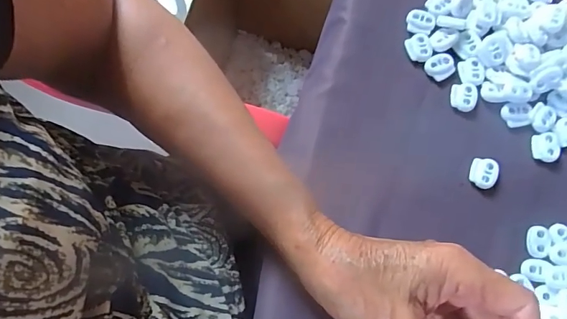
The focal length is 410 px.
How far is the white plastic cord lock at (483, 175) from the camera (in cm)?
29.7
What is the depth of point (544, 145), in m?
0.300
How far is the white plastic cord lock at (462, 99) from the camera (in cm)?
30.9
